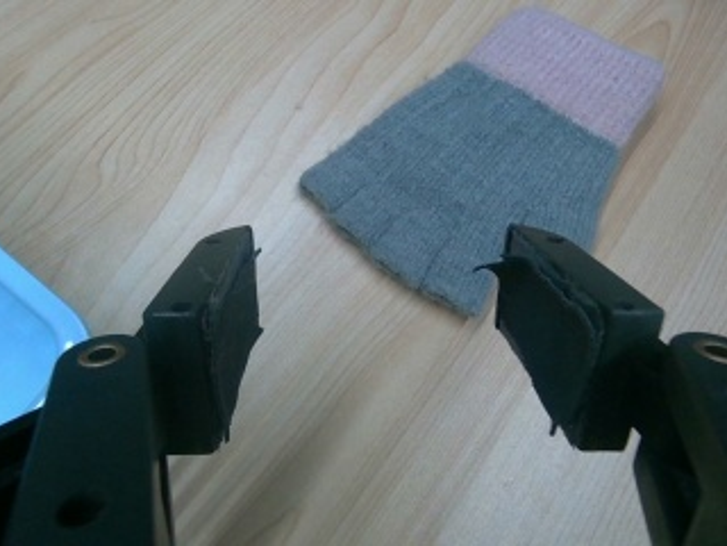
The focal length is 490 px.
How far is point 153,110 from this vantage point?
0.229 m

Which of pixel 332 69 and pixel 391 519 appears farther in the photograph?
pixel 332 69

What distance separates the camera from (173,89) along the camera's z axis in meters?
0.235

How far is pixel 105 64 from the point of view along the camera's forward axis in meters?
0.239

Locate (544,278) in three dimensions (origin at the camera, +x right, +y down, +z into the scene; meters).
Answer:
(0.033, 0.001, 0.092)

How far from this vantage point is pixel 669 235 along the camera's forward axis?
215 mm

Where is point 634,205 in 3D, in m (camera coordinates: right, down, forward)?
(0.119, -0.030, 0.220)

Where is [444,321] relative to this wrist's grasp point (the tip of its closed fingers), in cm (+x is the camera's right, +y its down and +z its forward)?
(2.6, 1.7, 8.3)

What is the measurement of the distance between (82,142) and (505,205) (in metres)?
0.191

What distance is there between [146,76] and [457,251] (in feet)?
0.568

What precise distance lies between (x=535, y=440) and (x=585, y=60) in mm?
169

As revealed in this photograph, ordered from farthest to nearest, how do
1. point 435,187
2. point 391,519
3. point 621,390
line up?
1. point 435,187
2. point 391,519
3. point 621,390

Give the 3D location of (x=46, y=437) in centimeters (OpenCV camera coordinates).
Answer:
(-3.8, 2.0, 5.7)

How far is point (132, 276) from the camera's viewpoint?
196mm

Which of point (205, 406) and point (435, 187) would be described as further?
point (435, 187)

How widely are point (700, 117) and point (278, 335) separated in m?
0.226

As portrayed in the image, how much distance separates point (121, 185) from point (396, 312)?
13.2 centimetres

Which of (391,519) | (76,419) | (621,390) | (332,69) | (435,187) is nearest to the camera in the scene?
(76,419)

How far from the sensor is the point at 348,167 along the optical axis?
21.4cm

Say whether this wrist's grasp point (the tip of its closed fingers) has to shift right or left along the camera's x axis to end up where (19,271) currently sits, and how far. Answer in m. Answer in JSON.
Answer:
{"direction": "left", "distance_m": 0.082}

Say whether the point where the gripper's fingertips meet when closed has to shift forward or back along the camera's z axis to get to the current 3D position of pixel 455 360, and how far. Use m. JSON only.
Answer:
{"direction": "forward", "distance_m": 0.077}

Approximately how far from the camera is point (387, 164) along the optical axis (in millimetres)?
214

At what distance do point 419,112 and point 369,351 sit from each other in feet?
0.364

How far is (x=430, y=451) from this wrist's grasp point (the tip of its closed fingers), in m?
0.090

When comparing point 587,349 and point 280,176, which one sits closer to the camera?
point 587,349

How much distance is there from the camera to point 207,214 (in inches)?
8.20

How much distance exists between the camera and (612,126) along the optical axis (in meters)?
0.217
